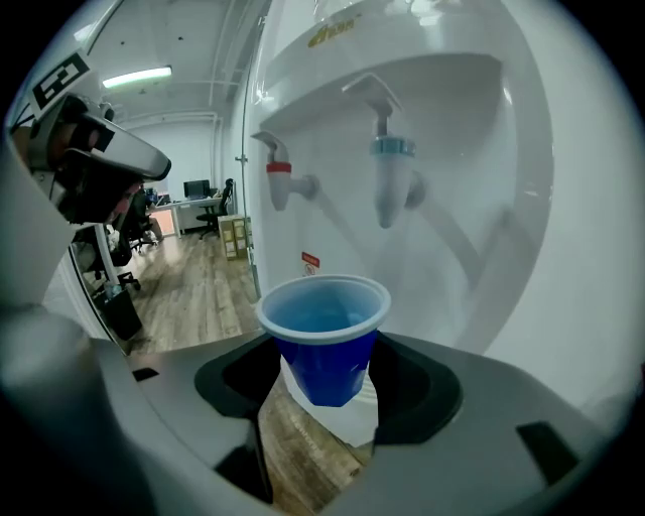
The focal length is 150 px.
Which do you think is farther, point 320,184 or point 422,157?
point 320,184

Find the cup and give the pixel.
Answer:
(326, 332)

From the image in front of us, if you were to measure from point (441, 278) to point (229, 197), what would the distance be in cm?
366.9

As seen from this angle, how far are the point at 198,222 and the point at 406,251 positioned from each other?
165.50 inches

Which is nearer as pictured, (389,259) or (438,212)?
(438,212)

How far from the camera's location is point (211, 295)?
3.234 feet

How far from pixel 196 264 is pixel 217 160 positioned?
9.833ft

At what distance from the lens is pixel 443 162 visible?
0.077 m

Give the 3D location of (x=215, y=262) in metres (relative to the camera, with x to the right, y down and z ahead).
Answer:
(-1.247, 0.065, 1.537)

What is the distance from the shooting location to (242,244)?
64.99 inches

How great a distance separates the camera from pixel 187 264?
4.763 feet

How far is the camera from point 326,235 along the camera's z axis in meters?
0.170

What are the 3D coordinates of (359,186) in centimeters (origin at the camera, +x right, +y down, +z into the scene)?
(3.2, -6.3, 12.8)

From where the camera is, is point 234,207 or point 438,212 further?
point 234,207

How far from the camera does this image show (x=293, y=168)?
176 mm

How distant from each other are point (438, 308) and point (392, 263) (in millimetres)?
55

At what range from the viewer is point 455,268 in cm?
8.9

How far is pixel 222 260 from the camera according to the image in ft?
5.199
